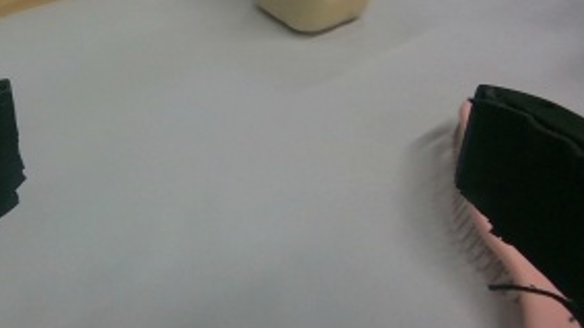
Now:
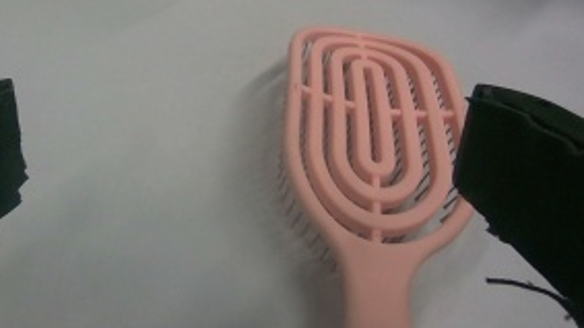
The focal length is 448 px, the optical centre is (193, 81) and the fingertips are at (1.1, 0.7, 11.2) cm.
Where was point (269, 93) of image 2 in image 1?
[433, 150]
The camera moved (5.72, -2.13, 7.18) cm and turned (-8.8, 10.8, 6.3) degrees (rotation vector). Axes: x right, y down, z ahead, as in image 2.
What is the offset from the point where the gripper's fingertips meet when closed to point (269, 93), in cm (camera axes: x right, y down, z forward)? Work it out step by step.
Same point in image 1: (433, 150)
Lens distortion: small
Without the rotation = (433, 150) rotated by (8.8, -10.8, -6.3) degrees = (334, 58)
Disparity in x = 334 − 269 = 65 px
Pixels from centre = 334 − 193 = 141 px
Depth = (focal length × move right − pixels from centre × move ahead) / disparity = (448 × 5.72 − 141 × 7.18) / 65 = (2562.56 − 1012.38) / 65 = 1550.18 / 65 = 23.8 cm
Right of the camera = (x − centre x) × depth / focal length = (269 − 193) × 23.8 / 448 = 4.0 cm
Down from the camera = (y − centre y) × depth / focal length = (93 − 81) × 23.8 / 448 = 0.6 cm
From the fingertips = (right, down, depth) − fingertips = (4.0, 0.6, 23.8) − (1.1, 0.7, 11.2) = (2.9, -0.1, 12.6) cm
If I closed now, would that point be between the fingertips? no
